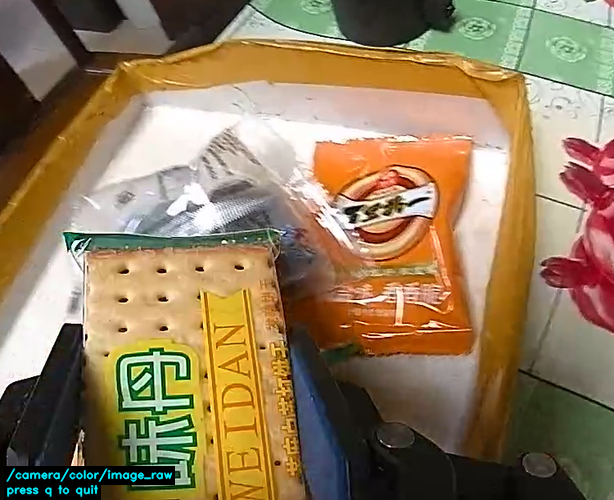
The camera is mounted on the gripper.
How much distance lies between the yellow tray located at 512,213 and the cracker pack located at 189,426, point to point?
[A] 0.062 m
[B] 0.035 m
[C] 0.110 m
C
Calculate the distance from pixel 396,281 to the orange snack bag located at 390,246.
0.013 m
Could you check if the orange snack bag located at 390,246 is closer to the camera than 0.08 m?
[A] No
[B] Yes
A
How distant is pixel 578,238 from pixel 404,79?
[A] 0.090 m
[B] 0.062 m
A
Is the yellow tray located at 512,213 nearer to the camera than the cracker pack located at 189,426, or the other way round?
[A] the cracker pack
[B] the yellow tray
A
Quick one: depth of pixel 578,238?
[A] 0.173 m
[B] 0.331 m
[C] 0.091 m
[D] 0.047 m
A
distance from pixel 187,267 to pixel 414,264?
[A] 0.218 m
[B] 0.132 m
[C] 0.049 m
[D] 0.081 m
D
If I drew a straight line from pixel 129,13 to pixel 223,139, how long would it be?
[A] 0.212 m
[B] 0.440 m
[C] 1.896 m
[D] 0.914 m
C
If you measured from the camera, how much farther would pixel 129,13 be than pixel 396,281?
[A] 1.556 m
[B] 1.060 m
A
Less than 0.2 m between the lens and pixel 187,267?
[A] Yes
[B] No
A
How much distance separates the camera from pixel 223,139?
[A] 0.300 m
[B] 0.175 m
B
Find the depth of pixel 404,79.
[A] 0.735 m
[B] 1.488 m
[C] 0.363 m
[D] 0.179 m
D
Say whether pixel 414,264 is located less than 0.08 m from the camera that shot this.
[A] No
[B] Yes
A
